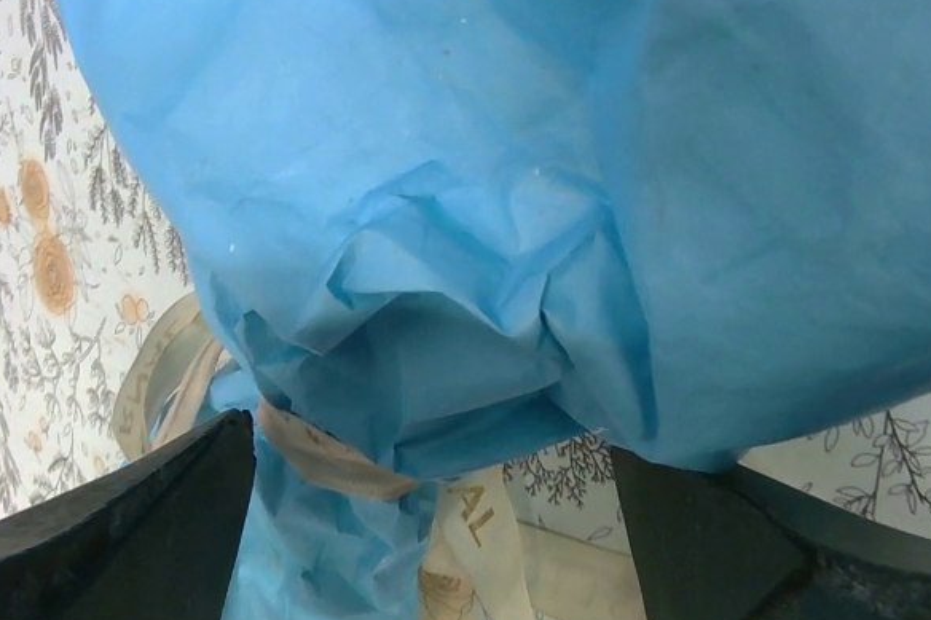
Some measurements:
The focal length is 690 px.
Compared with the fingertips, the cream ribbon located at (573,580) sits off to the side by 1.5 inches to the right.
